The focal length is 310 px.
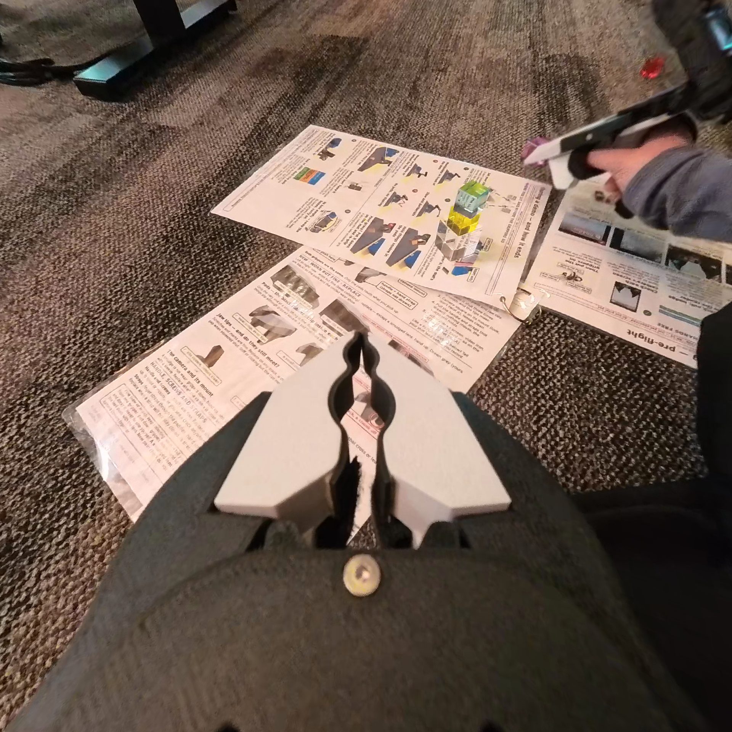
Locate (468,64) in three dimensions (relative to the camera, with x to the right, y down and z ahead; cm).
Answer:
(23.1, -67.7, 68.9)

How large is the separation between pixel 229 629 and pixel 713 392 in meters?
0.364

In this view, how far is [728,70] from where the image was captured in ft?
0.850

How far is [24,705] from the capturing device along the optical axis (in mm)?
203

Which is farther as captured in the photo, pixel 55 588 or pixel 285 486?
pixel 55 588

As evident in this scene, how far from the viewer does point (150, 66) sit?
0.682m

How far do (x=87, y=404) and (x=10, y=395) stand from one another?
84 millimetres

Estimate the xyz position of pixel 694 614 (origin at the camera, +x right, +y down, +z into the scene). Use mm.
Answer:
(224, 169, 209)

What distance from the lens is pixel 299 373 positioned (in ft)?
0.338

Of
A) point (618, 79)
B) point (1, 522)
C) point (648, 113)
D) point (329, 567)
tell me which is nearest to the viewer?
point (329, 567)

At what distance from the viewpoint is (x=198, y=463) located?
74mm

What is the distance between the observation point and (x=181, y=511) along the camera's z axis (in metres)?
0.063

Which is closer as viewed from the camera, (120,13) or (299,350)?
(299,350)

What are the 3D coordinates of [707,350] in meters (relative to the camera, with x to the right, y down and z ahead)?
(0.296, -0.013, 0.266)

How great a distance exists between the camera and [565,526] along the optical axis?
6.1 cm

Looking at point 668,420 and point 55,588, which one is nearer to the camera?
point 55,588

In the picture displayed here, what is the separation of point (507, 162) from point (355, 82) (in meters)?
0.401

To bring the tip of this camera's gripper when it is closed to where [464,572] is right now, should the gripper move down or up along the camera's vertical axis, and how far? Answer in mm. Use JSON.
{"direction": "down", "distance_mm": 49}

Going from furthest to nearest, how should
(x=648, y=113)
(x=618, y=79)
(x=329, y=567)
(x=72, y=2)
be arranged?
(x=72, y=2), (x=618, y=79), (x=648, y=113), (x=329, y=567)

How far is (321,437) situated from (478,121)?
71.3 centimetres

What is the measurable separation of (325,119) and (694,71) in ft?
1.702

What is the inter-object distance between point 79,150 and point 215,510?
0.772 m

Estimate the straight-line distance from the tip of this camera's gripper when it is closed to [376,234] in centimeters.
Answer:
31.7

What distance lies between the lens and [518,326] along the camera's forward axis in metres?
0.345

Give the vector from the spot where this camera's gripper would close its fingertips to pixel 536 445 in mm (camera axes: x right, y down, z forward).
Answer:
(157, 88, 130)

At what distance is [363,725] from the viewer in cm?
3.7

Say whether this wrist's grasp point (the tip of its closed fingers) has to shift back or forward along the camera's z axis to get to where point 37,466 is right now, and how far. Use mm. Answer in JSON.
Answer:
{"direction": "forward", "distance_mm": 125}
